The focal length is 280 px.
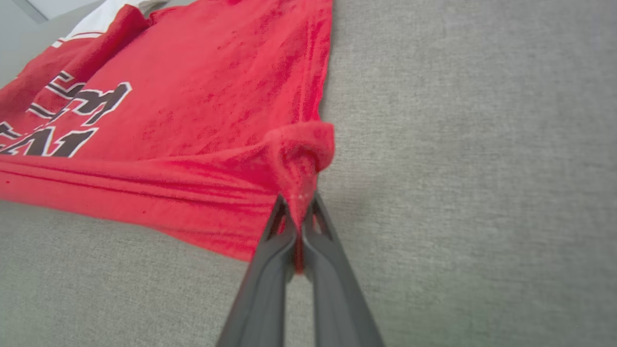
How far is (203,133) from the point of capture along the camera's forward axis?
7.36 inches

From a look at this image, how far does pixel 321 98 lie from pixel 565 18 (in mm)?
157

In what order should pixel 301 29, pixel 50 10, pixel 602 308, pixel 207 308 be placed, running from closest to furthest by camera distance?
pixel 602 308
pixel 207 308
pixel 301 29
pixel 50 10

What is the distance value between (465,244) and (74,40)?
0.444m

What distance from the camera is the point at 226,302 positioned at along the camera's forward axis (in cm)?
14.3

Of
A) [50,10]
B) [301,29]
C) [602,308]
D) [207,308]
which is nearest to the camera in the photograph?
[602,308]

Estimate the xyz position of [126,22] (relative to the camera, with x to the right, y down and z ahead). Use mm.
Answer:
(-190, -158, 282)

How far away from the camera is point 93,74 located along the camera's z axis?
0.906 feet

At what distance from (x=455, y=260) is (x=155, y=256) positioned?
0.164 m

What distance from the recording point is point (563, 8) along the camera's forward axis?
0.177 m

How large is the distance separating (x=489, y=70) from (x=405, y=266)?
0.123m

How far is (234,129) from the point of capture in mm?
183

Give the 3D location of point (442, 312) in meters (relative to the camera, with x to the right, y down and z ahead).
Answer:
(0.057, 0.059, 0.119)

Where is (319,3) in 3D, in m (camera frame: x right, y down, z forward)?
(0.008, -0.134, 0.223)

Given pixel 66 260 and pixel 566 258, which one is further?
pixel 66 260

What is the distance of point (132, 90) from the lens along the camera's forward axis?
234 millimetres

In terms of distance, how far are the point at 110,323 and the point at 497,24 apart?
0.303m

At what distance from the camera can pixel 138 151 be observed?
19.0 centimetres

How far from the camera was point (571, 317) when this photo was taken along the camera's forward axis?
108mm

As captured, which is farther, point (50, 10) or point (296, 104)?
point (50, 10)

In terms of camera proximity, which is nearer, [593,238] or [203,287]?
[593,238]

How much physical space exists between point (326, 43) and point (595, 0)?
173 mm

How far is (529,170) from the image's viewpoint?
135 mm
